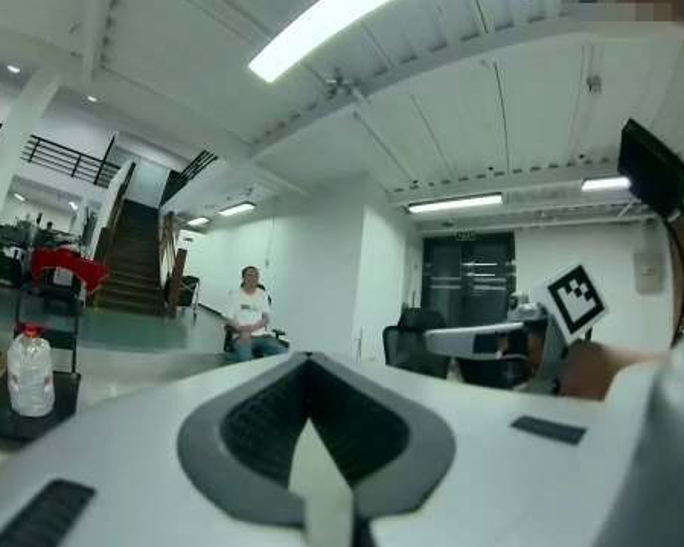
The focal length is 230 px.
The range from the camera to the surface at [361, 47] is 3.8 ft.
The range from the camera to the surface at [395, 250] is 12.2 ft.
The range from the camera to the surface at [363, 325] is 9.7 ft.
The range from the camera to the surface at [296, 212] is 12.0 ft.
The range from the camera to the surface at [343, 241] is 9.9 ft.
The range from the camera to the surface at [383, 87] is 4.5 ft.
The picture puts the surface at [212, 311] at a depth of 16.3 ft.
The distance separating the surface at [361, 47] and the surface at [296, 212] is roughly 8.9 ft.
